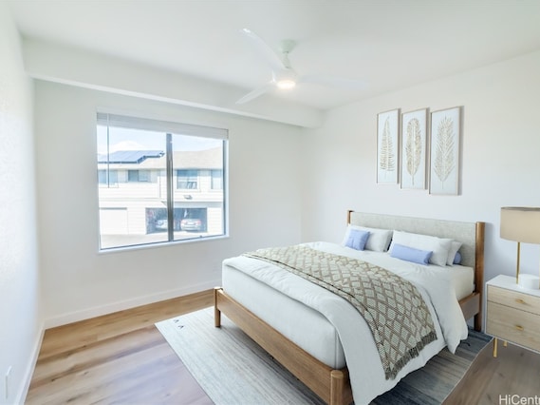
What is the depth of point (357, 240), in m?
3.523
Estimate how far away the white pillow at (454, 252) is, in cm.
294.5
